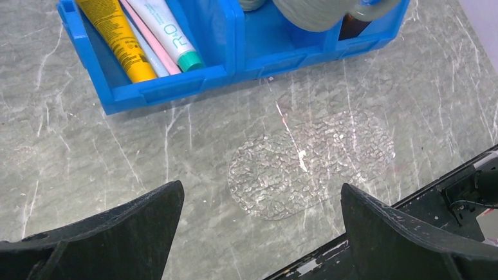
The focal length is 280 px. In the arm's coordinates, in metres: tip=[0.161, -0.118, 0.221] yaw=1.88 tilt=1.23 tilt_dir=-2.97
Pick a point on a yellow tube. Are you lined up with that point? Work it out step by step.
Yellow tube: at (127, 51)
Spot straight below the gripper: (202, 220)
Error right in the image ≈ -0.110 m
Error up in the image ≈ 0.188 m
Image right, in the arm's axes = (cos(yaw), sin(yaw)) = (cos(1.88), sin(1.88)) = (-0.304, 0.953)
Image up, in the arm's axes = (-sin(yaw), cos(yaw)) = (-0.953, -0.304)
Move = error right × image right + error up × image up = -0.110 × (-0.304, 0.953) + 0.188 × (-0.953, -0.304) = (-0.146, -0.162) m
New position = tip + move = (0.161, -0.118) + (-0.146, -0.162) = (0.015, -0.280) m
Length of the move = √((-0.146)² + (-0.162)²) = 0.218 m
Lined up (within 0.02 m)? 0.218 ≥ 0.02, so no
